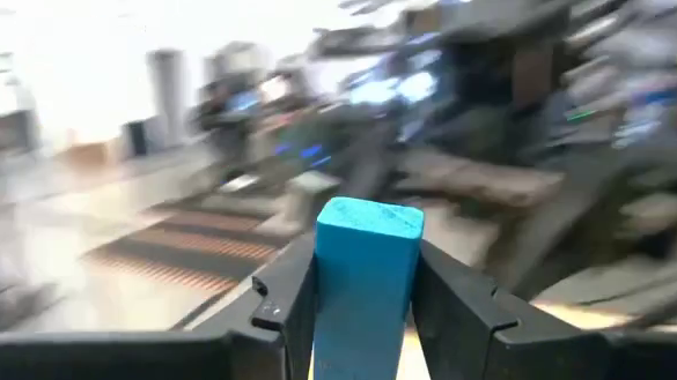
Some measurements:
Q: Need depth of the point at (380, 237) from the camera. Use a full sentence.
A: The point at (380, 237) sits 0.09 m from the camera.
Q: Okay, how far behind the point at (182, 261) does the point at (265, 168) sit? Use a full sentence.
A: The depth gap between the point at (182, 261) and the farther point at (265, 168) is 1.69 m.
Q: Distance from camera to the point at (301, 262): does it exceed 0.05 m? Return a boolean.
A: True
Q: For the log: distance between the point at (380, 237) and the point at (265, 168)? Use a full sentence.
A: A straight line from the point at (380, 237) to the point at (265, 168) would be 4.52 m long.
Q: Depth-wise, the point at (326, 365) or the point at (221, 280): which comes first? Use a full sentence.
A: Of the point at (326, 365) and the point at (221, 280), the shallower in depth is the point at (326, 365).
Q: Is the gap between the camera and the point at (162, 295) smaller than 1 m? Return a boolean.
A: False
